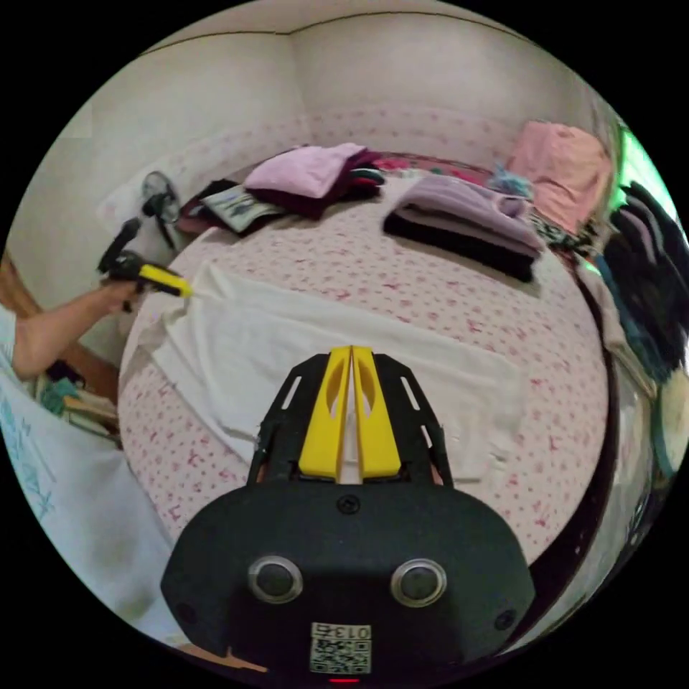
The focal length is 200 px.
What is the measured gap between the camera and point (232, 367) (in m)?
0.315

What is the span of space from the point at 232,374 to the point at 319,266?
11.88 inches

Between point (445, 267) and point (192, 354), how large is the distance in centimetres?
59.1

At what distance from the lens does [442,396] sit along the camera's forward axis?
0.835ft

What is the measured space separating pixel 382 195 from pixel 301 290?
594 millimetres

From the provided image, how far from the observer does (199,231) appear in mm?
1291

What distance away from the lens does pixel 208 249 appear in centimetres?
60.2

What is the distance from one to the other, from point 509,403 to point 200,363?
0.541m

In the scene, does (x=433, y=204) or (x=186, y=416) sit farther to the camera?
(x=433, y=204)

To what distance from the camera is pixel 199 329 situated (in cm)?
39.2

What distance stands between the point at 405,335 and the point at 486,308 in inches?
8.00

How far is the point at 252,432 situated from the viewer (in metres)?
0.252

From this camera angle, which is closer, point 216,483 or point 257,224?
point 216,483

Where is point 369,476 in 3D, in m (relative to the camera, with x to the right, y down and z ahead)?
(0.008, 0.042, 0.059)

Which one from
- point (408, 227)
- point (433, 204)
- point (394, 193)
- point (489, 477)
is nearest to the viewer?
point (489, 477)

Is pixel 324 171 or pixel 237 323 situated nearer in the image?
pixel 237 323

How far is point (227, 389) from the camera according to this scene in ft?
0.971

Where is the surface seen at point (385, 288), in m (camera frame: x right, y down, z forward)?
(0.083, -0.122, 0.387)

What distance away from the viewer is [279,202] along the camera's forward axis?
0.545 meters

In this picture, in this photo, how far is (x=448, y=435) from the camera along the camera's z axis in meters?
0.229

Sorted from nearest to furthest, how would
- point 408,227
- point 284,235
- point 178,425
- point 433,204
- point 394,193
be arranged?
1. point 178,425
2. point 433,204
3. point 408,227
4. point 284,235
5. point 394,193

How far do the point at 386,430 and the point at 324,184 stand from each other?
2.305 ft

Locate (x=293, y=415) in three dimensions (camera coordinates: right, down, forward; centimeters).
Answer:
(-2.0, 2.7, 7.7)
